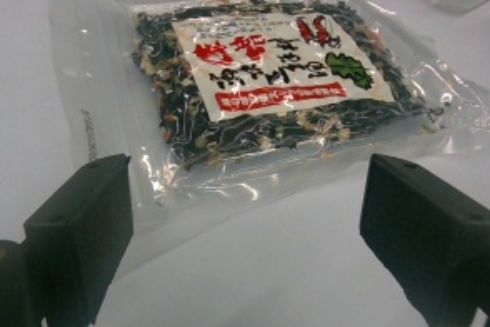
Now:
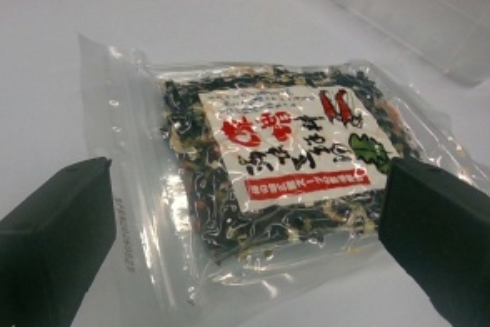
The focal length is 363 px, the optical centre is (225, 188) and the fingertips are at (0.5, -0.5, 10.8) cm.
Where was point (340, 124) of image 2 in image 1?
[317, 45]
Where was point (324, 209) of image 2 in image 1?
[297, 119]
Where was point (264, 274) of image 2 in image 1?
[233, 179]
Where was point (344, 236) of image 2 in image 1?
[317, 143]
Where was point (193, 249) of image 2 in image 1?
[161, 157]
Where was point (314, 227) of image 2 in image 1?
[286, 135]
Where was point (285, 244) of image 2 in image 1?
[257, 151]
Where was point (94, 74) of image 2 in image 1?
[64, 5]
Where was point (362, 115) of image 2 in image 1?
[340, 38]
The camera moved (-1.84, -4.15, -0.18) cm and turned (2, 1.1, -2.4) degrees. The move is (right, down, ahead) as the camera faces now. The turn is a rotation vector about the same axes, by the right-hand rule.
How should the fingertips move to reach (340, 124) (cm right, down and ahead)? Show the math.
Match in image 1: (317, 45)
Lens distortion: small
With the camera's turn undone = (317, 45) rotated by (-2, -1.1, 2.4) degrees = (314, 64)
Shift in y = 64 - 124 = -60 px
Pixels from centre = 64 - 188 = -124 px
Depth = (focal length * move down - pixels from centre * move ahead) / shift = (363 * (-4.15) - (-124) * (-0.18)) / (-60) = (-1506.45 - 22.32) / (-60) = -1528.77 / (-60) = 25.5 cm
Right of the camera ~ 8.2 cm
Down from the camera ~ -4.6 cm
Offset = (right, down, depth) - fingertips = (8.2, -4.6, 25.5) - (0.5, -0.5, 10.8) = (7.7, -4.1, 14.7) cm
Between the fingers? no
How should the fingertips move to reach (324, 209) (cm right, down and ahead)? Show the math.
Match in image 1: (297, 119)
Lens distortion: small
With the camera's turn undone = (297, 119) rotated by (-2, -1.1, 2.4) degrees = (292, 135)
Shift in y = 135 - 209 = -74 px
Pixels from centre = 135 - 188 = -53 px
Depth = (focal length * move down - pixels from centre * move ahead) / shift = (363 * (-4.15) - (-53) * (-0.18)) / (-74) = (-1506.45 - 9.54) / (-74) = -1515.99 / (-74) = 20.5 cm
Right of the camera = (x - centre x) * depth / focal length = (324 - 225) * 20.5 / 363 = 5.6 cm
Down from the camera = (y - centre y) * depth / focal length = (209 - 188) * 20.5 / 363 = 1.2 cm
Offset = (right, down, depth) - fingertips = (5.6, 1.2, 20.5) - (0.5, -0.5, 10.8) = (5.1, 1.7, 9.7) cm
Between the fingers? no
